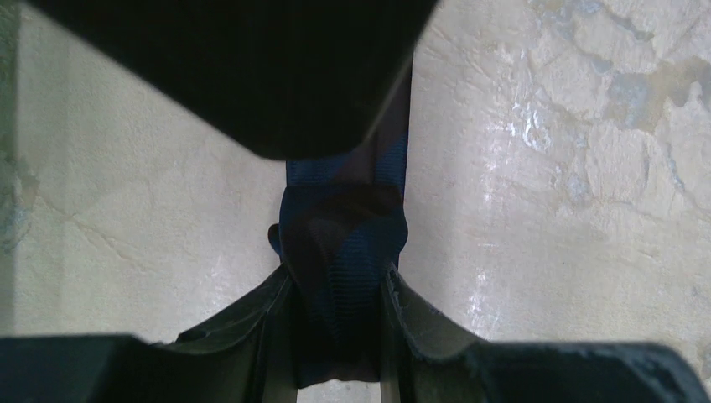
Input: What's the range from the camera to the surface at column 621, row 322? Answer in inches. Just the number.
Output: 6.6
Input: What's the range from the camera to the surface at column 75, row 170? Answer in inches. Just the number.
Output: 6.4
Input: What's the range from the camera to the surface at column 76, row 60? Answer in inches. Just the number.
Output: 6.2
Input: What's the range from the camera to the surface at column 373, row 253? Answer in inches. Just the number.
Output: 4.6
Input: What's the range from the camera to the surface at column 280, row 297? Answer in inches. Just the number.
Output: 3.7
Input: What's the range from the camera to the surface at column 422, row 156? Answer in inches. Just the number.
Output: 6.3
